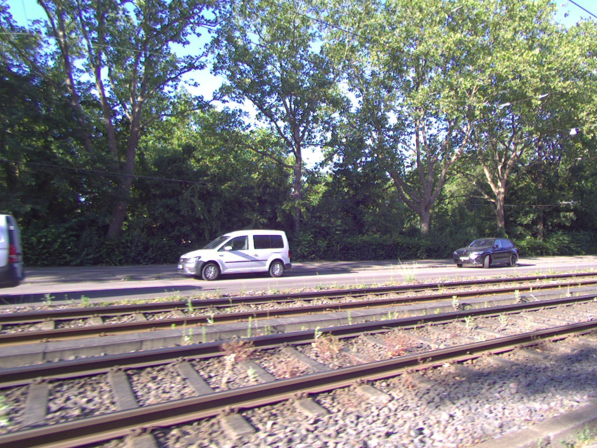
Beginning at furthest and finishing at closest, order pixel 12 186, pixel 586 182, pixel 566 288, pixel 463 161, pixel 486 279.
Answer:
pixel 586 182, pixel 463 161, pixel 12 186, pixel 486 279, pixel 566 288

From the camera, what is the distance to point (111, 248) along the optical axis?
1805 centimetres

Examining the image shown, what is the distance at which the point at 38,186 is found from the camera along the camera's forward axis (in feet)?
60.3

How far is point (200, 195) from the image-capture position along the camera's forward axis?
2220cm

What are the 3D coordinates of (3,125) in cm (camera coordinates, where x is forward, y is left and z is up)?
(1561, 1134, 365)

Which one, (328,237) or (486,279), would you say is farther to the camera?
(328,237)

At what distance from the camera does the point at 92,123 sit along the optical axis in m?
21.3

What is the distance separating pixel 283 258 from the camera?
15973 millimetres

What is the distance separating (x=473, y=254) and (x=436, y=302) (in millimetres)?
15539

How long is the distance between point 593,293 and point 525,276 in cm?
387

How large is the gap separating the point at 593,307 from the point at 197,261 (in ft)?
37.2

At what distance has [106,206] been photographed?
17.8 meters

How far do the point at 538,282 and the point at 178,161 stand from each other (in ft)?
52.7

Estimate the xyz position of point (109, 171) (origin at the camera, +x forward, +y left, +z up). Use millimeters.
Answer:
(17040, 7968, 2107)

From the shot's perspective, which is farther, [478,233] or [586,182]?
[586,182]

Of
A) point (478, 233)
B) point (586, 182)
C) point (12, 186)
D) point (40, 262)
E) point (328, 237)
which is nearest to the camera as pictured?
point (40, 262)

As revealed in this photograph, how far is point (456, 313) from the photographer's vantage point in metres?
6.95

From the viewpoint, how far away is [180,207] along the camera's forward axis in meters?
19.5

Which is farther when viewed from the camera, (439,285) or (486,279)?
(486,279)

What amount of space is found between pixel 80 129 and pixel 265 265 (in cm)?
1015

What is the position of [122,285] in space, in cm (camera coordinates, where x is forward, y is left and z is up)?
(1175, 513, -173)

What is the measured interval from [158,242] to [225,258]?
5.83m

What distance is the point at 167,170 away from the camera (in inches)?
822
